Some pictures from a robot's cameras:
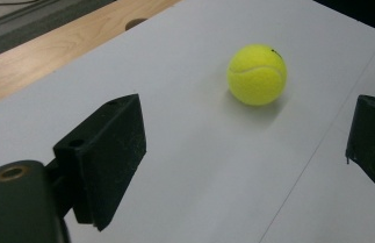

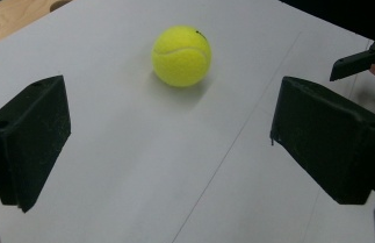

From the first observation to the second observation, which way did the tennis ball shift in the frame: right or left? left
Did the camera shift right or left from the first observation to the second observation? right
